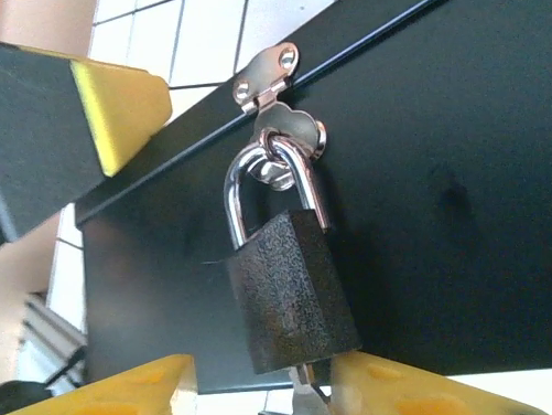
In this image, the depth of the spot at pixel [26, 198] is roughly 12.5 cm.
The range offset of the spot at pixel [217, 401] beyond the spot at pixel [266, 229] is 26.9 cm.
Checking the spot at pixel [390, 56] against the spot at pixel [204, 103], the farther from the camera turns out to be the spot at pixel [204, 103].
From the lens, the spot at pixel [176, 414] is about 7.4 cm away.
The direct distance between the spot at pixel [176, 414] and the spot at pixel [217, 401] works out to 31.5 cm.
